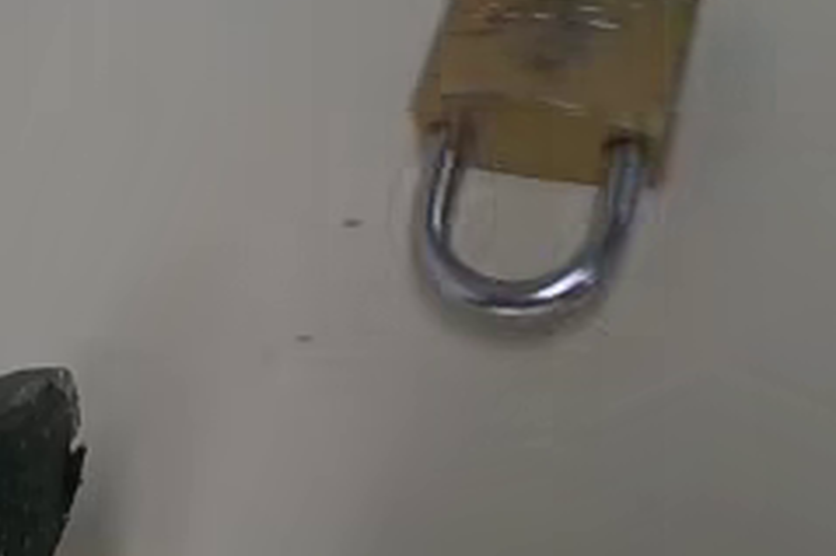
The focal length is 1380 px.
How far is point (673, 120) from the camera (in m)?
0.127
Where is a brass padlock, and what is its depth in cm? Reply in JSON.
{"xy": [561, 43], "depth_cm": 12.5}
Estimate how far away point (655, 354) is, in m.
0.119
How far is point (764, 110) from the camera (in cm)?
13.1
